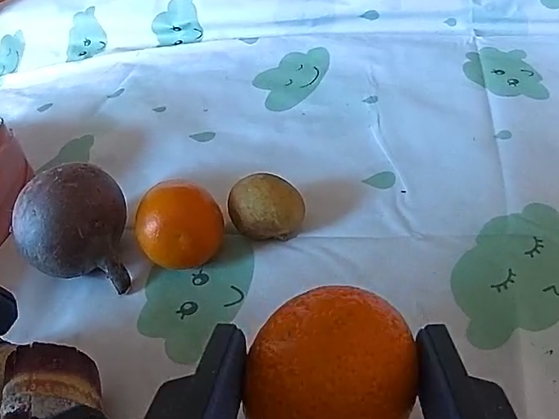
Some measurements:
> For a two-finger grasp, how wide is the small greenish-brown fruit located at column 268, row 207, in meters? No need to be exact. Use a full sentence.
The physical width of the small greenish-brown fruit located at column 268, row 207 comes out to 0.03 meters.
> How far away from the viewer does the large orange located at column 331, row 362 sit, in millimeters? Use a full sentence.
Looking through the camera, the large orange located at column 331, row 362 is about 104 millimeters away.
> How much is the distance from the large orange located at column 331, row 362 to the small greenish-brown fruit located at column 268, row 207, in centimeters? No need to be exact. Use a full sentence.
The distance separating the large orange located at column 331, row 362 and the small greenish-brown fruit located at column 268, row 207 is roughly 9 centimeters.
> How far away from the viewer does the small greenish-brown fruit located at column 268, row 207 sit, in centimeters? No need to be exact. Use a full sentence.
Looking through the camera, the small greenish-brown fruit located at column 268, row 207 is about 19 centimeters away.
